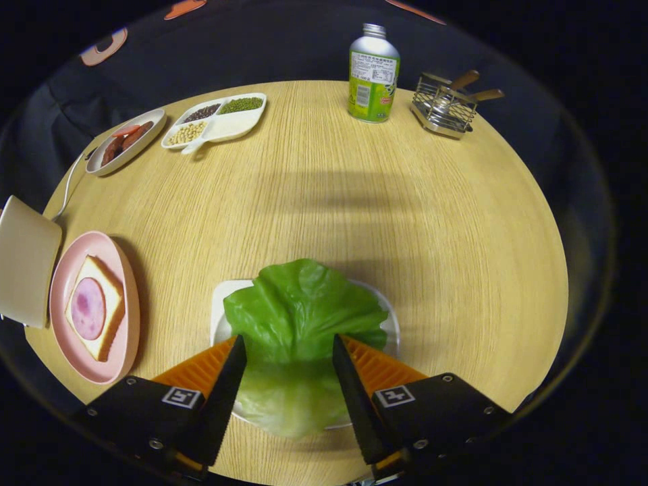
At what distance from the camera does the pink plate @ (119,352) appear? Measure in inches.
The pink plate @ (119,352) sits about 4.8 inches away.

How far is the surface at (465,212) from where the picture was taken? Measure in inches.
I'd say 8.3 inches.

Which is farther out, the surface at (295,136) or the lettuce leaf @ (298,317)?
That would be the surface at (295,136).

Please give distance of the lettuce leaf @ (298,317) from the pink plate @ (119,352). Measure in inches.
About 7.9 inches.

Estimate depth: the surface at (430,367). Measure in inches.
Around 5.7 inches.

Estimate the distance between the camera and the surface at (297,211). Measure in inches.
About 8.1 inches.

